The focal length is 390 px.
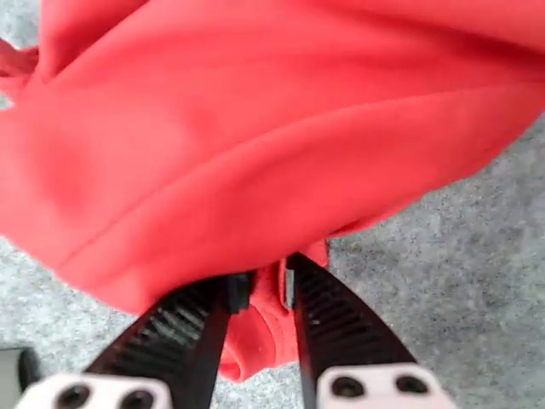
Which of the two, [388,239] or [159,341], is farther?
[388,239]

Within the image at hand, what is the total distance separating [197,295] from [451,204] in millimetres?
111

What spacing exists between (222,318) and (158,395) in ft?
0.140

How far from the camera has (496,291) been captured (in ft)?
0.558

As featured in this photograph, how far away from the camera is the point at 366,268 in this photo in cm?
16.8

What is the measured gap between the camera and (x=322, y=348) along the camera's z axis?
8.7 cm

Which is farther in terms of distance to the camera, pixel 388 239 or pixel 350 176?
pixel 388 239

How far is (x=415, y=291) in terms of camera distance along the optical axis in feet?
0.560

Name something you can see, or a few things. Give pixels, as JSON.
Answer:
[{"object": "red shirt", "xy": [255, 128]}]

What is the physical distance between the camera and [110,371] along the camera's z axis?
80mm

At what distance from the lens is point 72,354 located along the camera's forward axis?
0.606 feet

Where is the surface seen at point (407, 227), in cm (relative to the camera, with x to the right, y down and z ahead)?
(6.1, 1.1, 16.2)

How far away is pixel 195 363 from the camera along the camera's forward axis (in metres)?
0.084

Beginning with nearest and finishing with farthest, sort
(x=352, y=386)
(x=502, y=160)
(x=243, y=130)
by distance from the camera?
(x=352, y=386) < (x=243, y=130) < (x=502, y=160)

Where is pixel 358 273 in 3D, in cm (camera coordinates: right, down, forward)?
(4.2, 3.2, 16.9)

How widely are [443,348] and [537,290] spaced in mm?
48

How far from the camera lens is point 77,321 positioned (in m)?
0.179

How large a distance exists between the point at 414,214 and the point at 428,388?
99 mm
